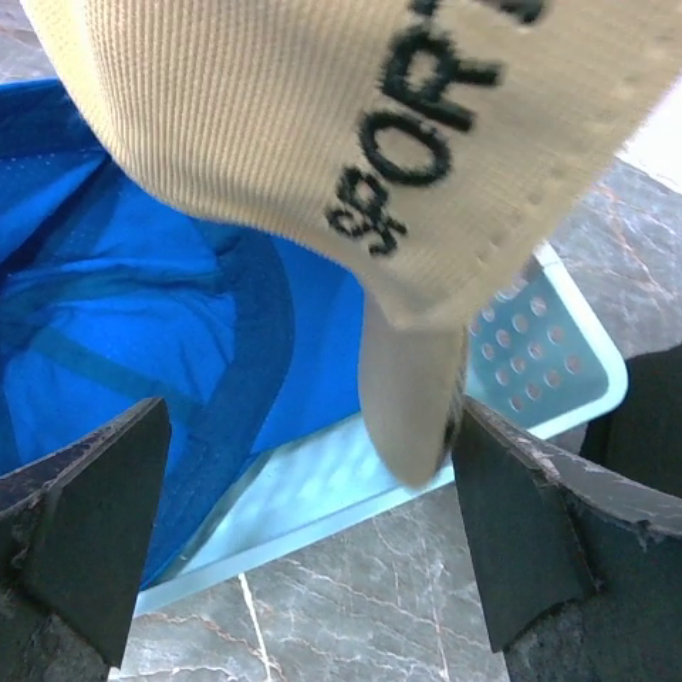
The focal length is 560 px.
How far forward, along the gripper's axis, is the blue hat from the tips of the jaws in cm? Use a full sentence.
Answer:
In the gripper's forward direction, the gap from the tips to the blue hat measures 11.0 cm.
What is the lateral distance, with direction, from the gripper tips to the blue hat in cm? Use a full sentence.
Answer:
Measured left/right from the fingertips, the blue hat sits 13.6 cm to the left.
